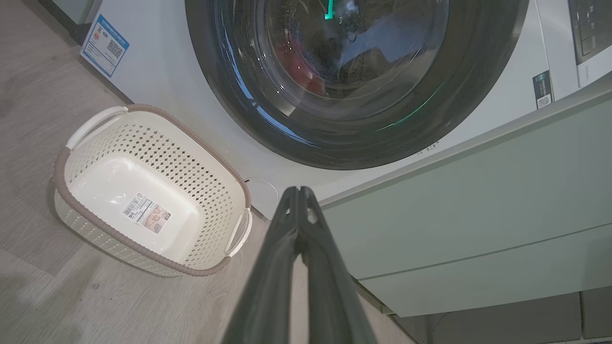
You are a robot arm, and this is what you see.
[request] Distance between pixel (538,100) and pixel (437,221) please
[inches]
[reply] Looks like 13.5 inches.
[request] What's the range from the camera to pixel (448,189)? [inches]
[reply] Roughly 20.6 inches.
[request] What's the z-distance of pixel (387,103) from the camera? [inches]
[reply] Around 16.8 inches.
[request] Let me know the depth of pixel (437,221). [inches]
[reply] Around 23.6 inches.
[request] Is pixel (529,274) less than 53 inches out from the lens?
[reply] yes
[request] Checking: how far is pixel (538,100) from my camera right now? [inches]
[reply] Pixel (538,100) sits about 15.1 inches away.
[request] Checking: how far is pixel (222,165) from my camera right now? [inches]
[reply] Estimated at 19.8 inches.
